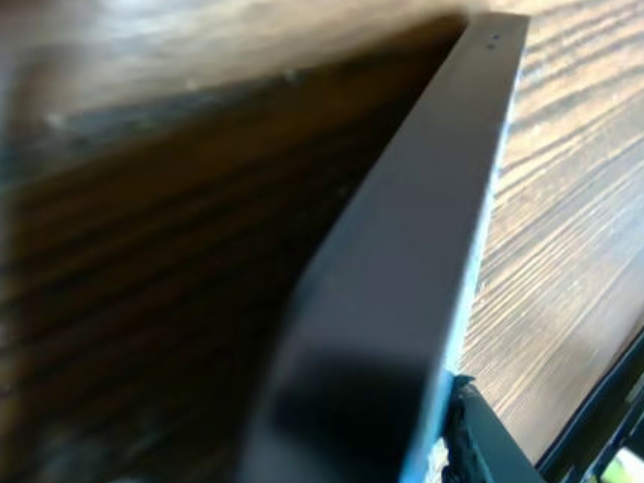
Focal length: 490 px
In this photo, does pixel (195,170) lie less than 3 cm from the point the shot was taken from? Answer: no
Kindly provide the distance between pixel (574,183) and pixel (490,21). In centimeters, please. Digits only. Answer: 8
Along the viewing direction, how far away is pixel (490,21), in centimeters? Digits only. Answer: 7
